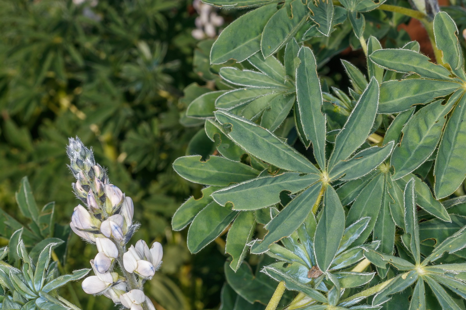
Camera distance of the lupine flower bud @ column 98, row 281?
260 mm
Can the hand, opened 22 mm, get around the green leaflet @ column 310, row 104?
Yes
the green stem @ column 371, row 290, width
3 mm
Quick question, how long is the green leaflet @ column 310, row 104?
53 mm
